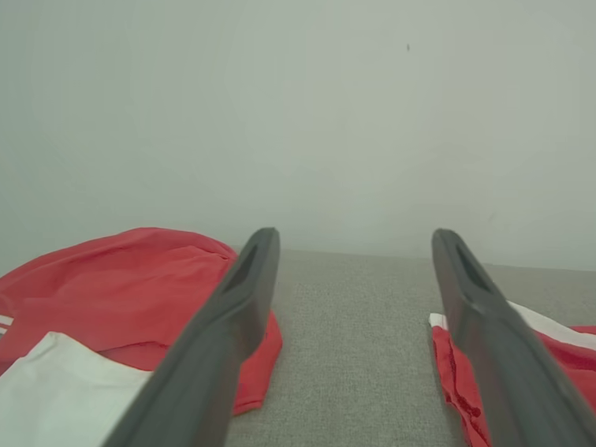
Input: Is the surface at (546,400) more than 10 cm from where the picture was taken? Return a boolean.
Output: False
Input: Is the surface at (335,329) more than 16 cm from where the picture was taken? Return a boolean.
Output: True
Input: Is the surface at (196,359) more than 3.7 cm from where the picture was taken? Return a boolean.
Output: True
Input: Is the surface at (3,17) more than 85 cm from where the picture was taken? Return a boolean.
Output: False
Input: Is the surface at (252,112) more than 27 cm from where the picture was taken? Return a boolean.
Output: True
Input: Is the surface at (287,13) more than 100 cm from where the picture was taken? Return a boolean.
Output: False
